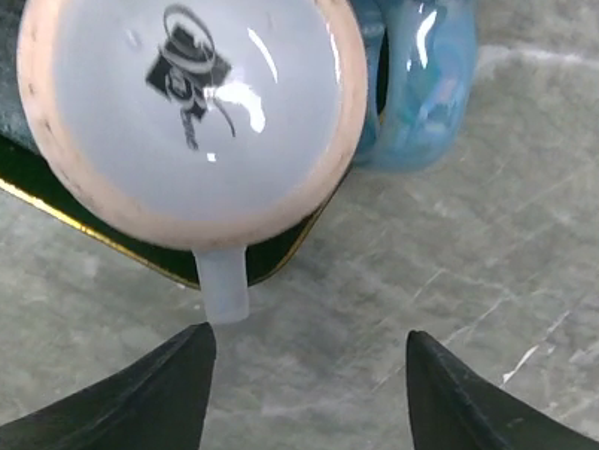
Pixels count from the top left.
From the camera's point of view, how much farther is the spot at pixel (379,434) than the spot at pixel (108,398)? Just about 169 mm.
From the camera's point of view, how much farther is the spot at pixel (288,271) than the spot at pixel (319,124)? Just about 116 mm.
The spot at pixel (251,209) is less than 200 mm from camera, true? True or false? True.
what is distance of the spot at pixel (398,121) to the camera 131 mm from the camera.
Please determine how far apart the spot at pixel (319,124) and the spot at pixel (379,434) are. Around 188 mm.
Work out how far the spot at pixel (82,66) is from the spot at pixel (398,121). Somewhere around 65 mm.
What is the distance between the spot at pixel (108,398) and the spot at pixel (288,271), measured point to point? Roughly 145 mm.
